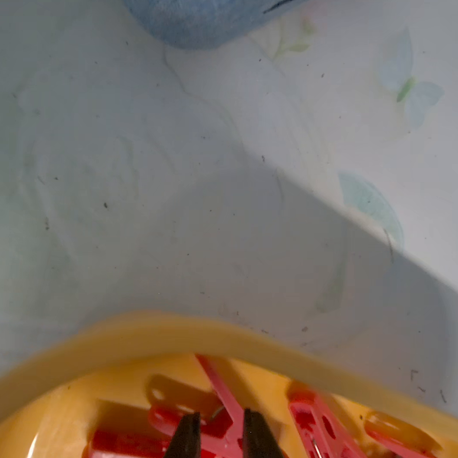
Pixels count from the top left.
Tell me whether the shallow yellow-orange plastic tray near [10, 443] is left or right of the end effector.
Left.
Give the end-effector-frame move to the red clothespin near [220, 429], all three parts.
Left by 0.1 centimeters; down by 2.7 centimeters; forward by 1.3 centimeters.
